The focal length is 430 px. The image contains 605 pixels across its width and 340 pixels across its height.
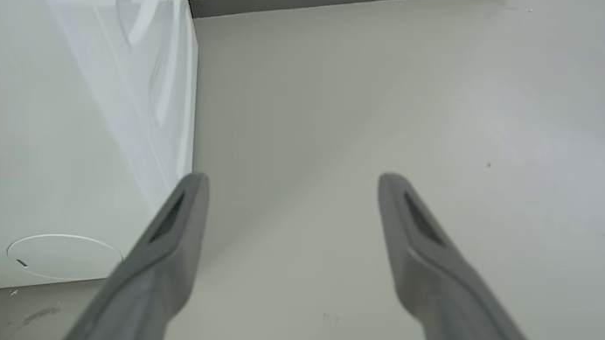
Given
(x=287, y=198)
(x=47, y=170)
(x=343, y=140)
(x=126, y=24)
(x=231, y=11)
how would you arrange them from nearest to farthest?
1. (x=47, y=170)
2. (x=126, y=24)
3. (x=287, y=198)
4. (x=343, y=140)
5. (x=231, y=11)

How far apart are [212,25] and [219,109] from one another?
26.6 cm

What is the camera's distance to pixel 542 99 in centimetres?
73.9

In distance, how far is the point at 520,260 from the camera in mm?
559

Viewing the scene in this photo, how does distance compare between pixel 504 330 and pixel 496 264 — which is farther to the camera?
pixel 496 264

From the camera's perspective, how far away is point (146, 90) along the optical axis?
43.1 cm

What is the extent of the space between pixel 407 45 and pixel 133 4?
1.868 feet

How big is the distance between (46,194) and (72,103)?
12.0 cm

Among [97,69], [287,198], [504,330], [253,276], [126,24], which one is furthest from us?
[287,198]

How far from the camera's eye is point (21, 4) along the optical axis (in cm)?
23.5

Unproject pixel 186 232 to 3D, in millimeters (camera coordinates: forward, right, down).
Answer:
(92, -25, 13)

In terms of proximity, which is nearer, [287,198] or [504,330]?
[504,330]

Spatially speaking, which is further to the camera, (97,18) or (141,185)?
(141,185)

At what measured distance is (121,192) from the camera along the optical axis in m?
0.384

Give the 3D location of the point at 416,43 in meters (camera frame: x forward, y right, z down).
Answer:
(0.842, 0.221, -0.248)

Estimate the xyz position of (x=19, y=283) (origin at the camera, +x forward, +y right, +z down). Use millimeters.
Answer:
(495, -336, 135)

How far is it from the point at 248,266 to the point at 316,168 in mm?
186

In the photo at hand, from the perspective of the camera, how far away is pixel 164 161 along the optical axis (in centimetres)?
47.7

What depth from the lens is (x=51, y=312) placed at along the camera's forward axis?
20.31 inches

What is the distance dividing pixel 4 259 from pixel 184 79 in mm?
349

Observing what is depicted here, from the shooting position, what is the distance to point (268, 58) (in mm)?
829

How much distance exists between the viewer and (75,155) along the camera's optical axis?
33.6cm

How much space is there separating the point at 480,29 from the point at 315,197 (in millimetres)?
525
